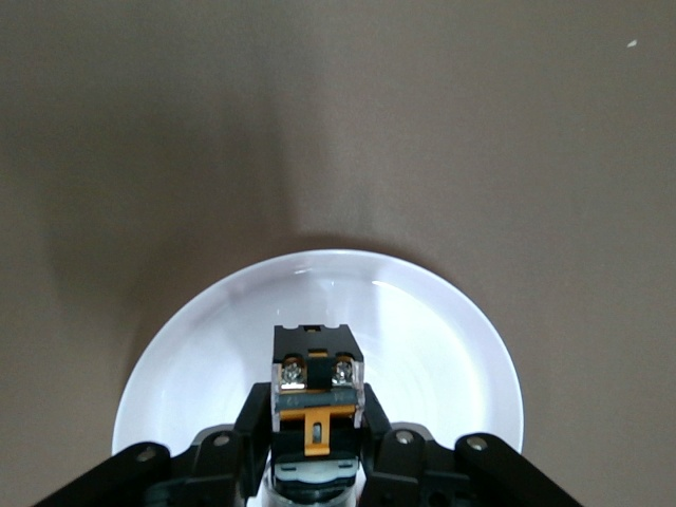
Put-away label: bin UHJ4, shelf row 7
Which is the more distant of the spot at (x=144, y=32) and the plate located at (x=444, y=339)? Use a full sentence. Answer: Comparing the spot at (x=144, y=32) with the plate located at (x=444, y=339), the object at greater depth is the plate located at (x=444, y=339).
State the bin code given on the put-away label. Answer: UHJ4
Estimate depth: the orange switch located at (x=315, y=392). [centimeters] Use a full sentence. Answer: From where the picture was taken, the orange switch located at (x=315, y=392) is about 12.5cm away.
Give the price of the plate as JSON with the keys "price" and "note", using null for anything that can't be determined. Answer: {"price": null, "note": "The price can't be told from the photo."}
Would you say the spot at (x=201, y=27) or the spot at (x=533, y=305) is farther from the camera? Use a full sentence. Answer: Of the spot at (x=201, y=27) and the spot at (x=533, y=305), the one with the larger depth is the spot at (x=533, y=305).
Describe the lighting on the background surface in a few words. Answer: Dim and uneven, with soft shadows.
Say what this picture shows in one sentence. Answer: A black gripper holds a small black and orange component with metal screws over a round white plate on a plain brownish-grey surface.
